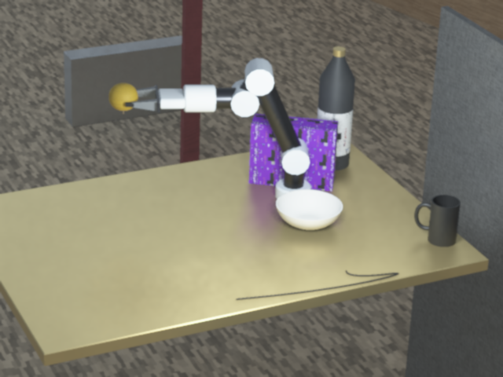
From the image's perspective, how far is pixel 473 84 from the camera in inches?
151.61

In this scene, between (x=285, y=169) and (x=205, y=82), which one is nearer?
(x=285, y=169)

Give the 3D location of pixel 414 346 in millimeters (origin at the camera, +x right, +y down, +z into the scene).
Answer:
(474, 461, 4375)

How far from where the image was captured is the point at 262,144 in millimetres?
3645

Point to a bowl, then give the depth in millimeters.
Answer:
(309, 208), 3569 millimeters

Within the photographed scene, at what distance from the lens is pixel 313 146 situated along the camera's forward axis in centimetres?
362.8

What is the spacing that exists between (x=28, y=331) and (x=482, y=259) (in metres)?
1.039

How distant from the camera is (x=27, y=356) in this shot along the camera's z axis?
4518mm

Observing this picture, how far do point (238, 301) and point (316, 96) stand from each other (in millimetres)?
3226

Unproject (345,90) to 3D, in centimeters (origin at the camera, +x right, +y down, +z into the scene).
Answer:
(23.0, -24.0, 368.3)

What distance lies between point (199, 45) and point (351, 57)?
1.442 m

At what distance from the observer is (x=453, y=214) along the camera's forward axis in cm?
341.0

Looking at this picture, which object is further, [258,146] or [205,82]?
[205,82]

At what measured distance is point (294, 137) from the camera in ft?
11.640

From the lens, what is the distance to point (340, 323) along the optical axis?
15.584ft

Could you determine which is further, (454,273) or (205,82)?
(205,82)

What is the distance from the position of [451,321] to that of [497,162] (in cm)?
55.9

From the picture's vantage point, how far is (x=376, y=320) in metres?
4.770
